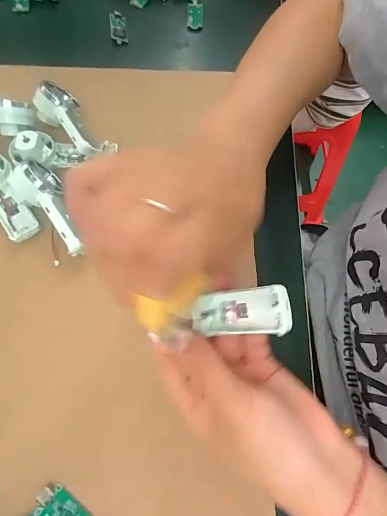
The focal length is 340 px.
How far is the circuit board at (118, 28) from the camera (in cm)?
41.2
